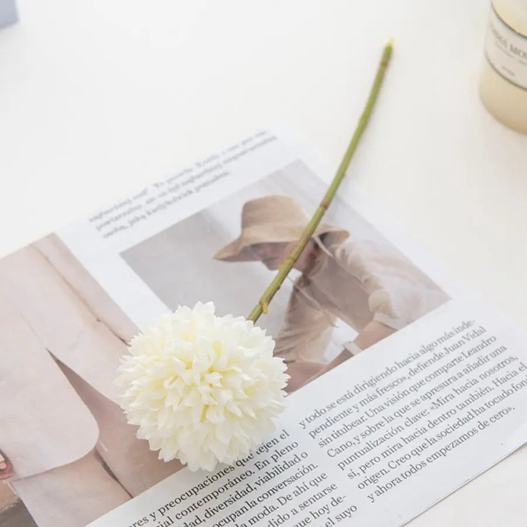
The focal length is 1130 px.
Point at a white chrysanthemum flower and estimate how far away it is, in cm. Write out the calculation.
Pixel: (202, 386)
Edges: (117, 378), (284, 394)
Apparent size = sqrt((284 - 117)^2 + (394 - 378)^2) = 168 px
Actual size ≈ 5.0 cm
Depth = focal length * actual size / apparent size = 1130 * 5.0 / 168 = 33.6 cm
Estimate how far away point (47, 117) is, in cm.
43.2
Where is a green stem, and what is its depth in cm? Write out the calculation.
Pixel: (327, 196)
Edges: (254, 320), (390, 41)
Apparent size = sqrt((390 - 254)^2 + (320 - 41)^2) = 310 px
Actual size ≈ 11.2 cm
Depth = focal length * actual size / apparent size = 1130 * 11.2 / 310 = 40.8 cm
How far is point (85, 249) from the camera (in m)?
0.401
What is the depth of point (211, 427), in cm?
33.1
